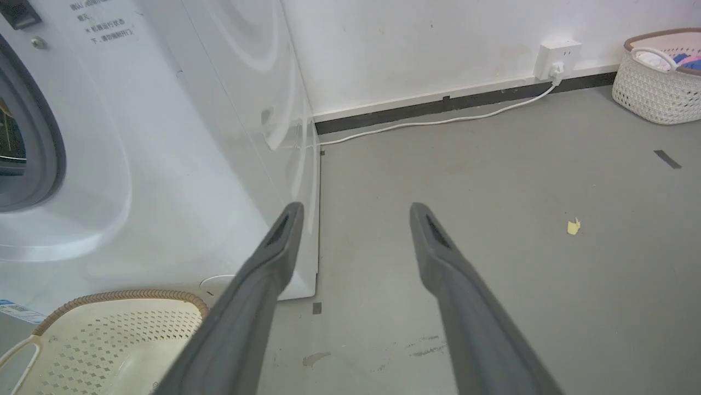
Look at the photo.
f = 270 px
### Is the distance from the camera to the spot at pixel x=495, y=24 smaller than the distance from the camera to the spot at pixel x=590, y=212? (yes/no)
No

### Who's farther from the camera here, the spot at pixel x=580, y=264 or the spot at pixel x=573, y=366?
The spot at pixel x=580, y=264

### the spot at pixel x=89, y=315 further than 30 inches from cam
(yes/no)
No

